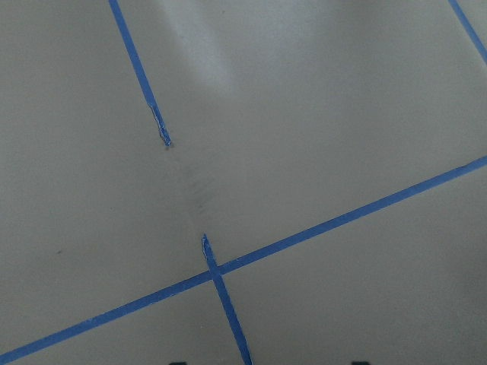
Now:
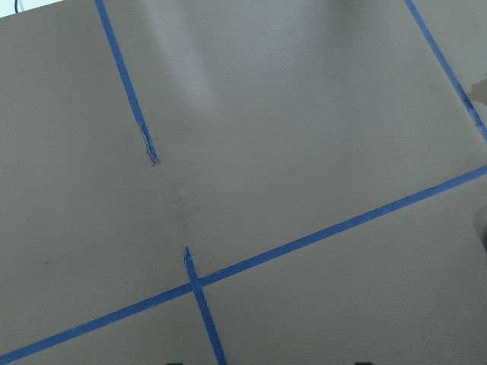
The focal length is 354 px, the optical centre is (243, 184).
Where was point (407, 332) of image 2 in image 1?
[437, 318]
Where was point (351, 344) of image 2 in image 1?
[379, 331]
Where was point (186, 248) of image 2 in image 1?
[203, 235]
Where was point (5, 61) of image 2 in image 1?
[9, 43]
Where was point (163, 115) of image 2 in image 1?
[175, 96]
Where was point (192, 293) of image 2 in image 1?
[211, 281]
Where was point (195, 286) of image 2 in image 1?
[214, 274]
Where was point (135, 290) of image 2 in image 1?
[153, 279]
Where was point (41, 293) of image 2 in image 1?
[56, 284]
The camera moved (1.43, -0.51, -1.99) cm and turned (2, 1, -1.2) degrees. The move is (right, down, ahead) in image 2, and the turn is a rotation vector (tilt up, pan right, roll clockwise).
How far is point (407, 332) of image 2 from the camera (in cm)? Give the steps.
In image 1: (437, 318)
Lens distortion: small
Without the rotation = (437, 318) rotated by (-2, -1, 1.2) degrees = (429, 335)
Parallax in x = 429 - 407 = 22 px
Pixels from centre = 429 - 243 = 186 px
Depth = (focal length · move right - pixels from centre · move ahead) / parallax = (354 · 1.43 - 186 · (-1.99)) / 22 = (506.22 - (-370.14)) / 22 = 876.36 / 22 = 39.8 cm
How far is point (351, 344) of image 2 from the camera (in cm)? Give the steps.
In image 1: (379, 331)
Lens distortion: small
Without the rotation = (379, 331) rotated by (-2, -1, 1.2) degrees = (371, 347)
Parallax in x = 371 - 351 = 20 px
Pixels from centre = 371 - 243 = 128 px
Depth = (focal length · move right - pixels from centre · move ahead) / parallax = (354 · 1.43 - 128 · (-1.99)) / 20 = (506.22 - (-254.72)) / 20 = 760.94 / 20 = 38.0 cm
